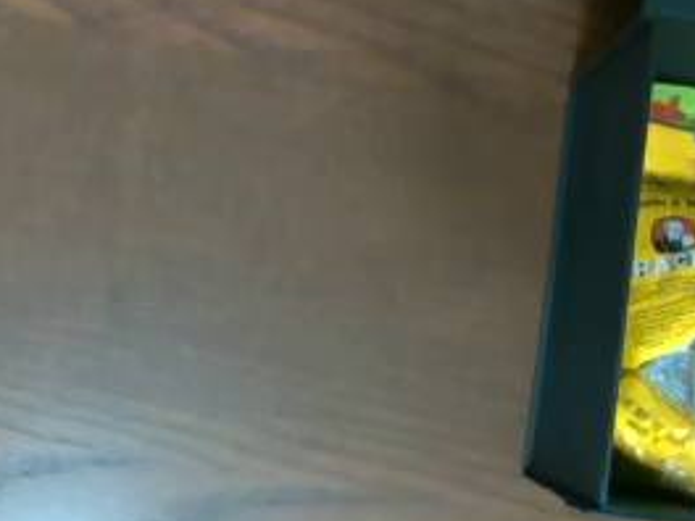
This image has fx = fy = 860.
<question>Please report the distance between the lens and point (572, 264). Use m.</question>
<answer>Approximately 0.360 meters.</answer>
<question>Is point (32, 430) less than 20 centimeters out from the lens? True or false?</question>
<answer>false</answer>
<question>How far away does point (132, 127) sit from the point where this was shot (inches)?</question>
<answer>Point (132, 127) sits about 14.7 inches away.</answer>
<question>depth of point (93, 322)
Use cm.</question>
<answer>Point (93, 322) sits about 36.4 centimeters away.</answer>
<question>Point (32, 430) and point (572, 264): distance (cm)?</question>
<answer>Somewhere around 23.8 centimeters.</answer>
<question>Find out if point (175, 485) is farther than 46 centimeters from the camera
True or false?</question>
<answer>false</answer>
